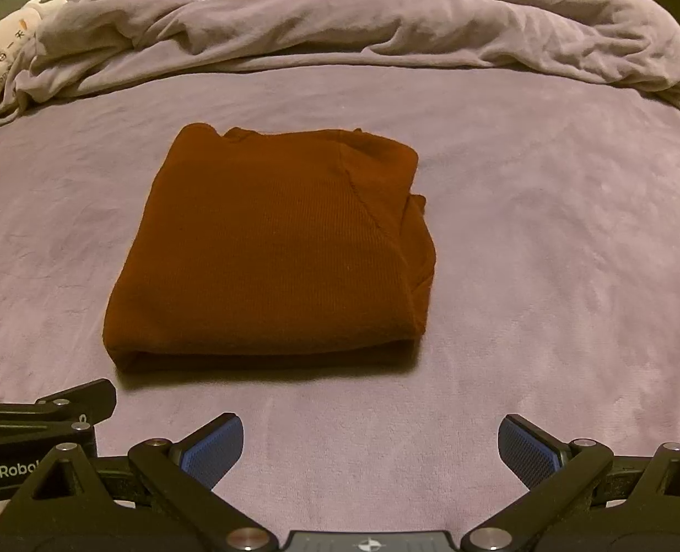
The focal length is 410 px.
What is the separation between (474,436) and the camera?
0.734 feet

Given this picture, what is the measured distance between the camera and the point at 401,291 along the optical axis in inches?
9.38

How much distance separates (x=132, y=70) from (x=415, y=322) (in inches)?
27.34

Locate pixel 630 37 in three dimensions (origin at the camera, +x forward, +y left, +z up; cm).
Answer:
(49.9, -49.6, 44.8)

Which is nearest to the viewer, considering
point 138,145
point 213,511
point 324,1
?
point 213,511

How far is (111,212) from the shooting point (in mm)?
391

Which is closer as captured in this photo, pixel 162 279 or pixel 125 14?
pixel 162 279

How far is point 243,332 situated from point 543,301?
0.216 m

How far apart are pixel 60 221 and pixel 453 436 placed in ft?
1.508

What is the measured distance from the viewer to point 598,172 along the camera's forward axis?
1.263 feet

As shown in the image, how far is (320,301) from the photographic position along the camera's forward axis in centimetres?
24.2

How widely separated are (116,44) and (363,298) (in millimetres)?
745

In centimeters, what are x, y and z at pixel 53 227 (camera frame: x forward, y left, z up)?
(39.0, 33.2, 6.6)

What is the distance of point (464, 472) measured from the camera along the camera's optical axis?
21.0cm

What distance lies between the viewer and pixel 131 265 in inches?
10.39

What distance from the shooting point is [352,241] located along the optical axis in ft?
0.858

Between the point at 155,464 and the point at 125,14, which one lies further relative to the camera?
the point at 125,14

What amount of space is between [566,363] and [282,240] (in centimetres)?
21.2

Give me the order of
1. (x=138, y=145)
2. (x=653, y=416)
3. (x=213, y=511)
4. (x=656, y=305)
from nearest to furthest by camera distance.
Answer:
(x=213, y=511)
(x=653, y=416)
(x=656, y=305)
(x=138, y=145)

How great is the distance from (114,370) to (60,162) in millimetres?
403

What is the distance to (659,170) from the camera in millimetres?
390

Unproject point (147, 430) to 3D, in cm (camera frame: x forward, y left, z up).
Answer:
(23.7, 13.0, -9.8)
